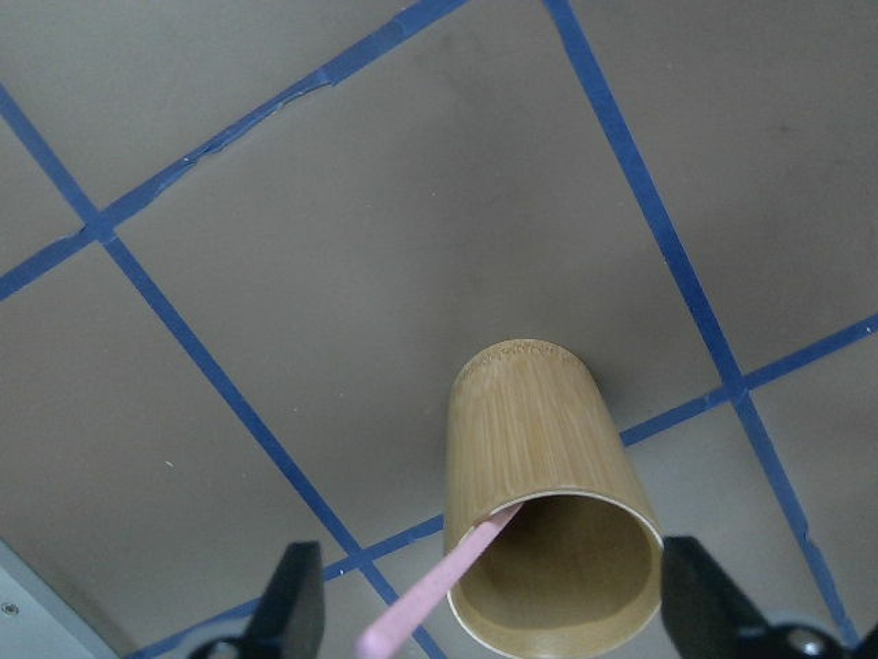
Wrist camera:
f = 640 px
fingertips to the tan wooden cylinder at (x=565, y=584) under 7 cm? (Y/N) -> N
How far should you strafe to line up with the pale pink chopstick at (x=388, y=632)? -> left by 2.3 cm
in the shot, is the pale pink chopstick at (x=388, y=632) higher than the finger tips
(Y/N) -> N
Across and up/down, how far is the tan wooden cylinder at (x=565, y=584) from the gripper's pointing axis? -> right by 4.0 cm and down by 6.1 cm
